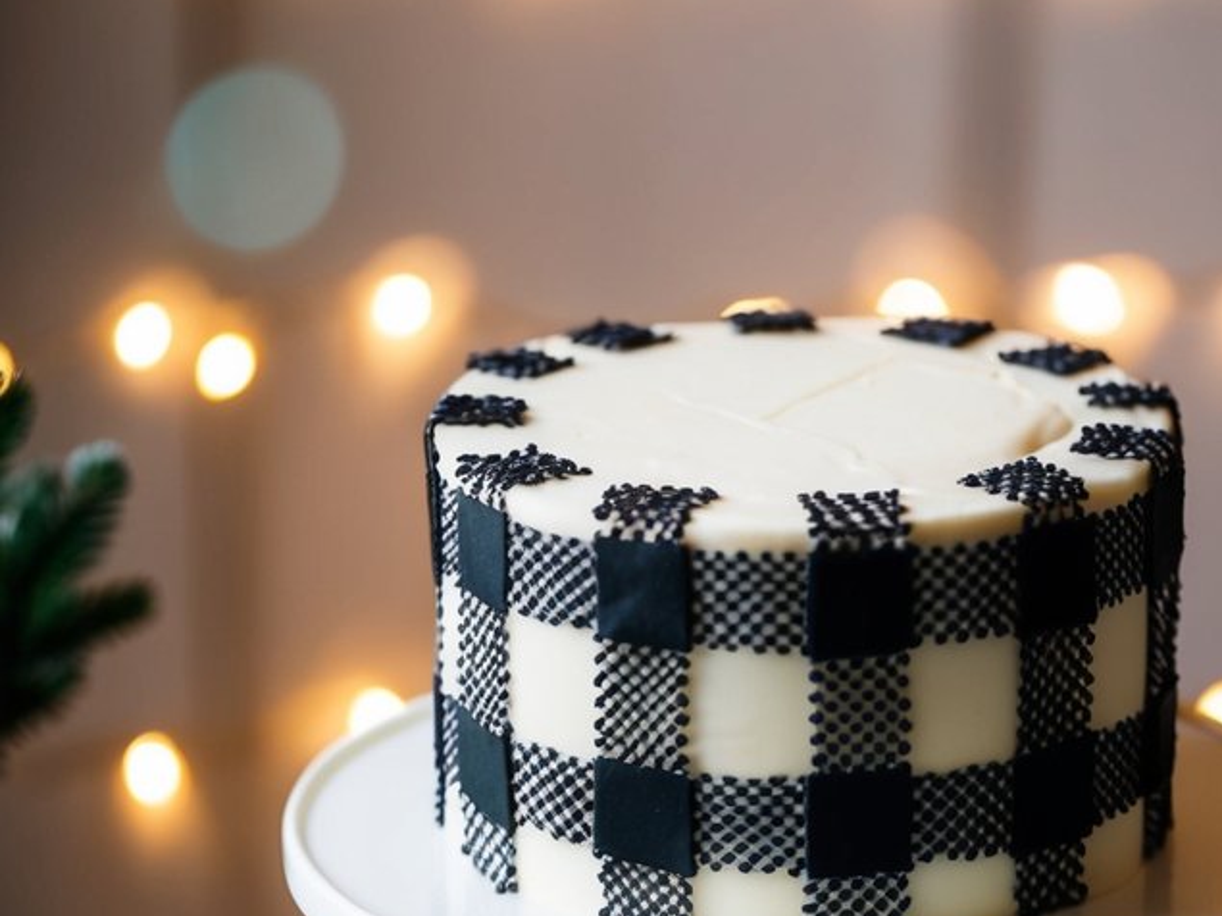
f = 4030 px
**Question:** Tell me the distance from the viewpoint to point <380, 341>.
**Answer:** 160.6 cm.

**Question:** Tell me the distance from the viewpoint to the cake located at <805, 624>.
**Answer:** 110.3 cm.

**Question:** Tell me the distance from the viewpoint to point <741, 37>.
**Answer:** 156.2 cm.

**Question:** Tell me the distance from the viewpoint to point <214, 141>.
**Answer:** 157.3 cm.

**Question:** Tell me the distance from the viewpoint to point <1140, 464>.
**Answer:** 116.1 cm.

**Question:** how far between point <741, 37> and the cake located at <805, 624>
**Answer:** 51.6 cm.

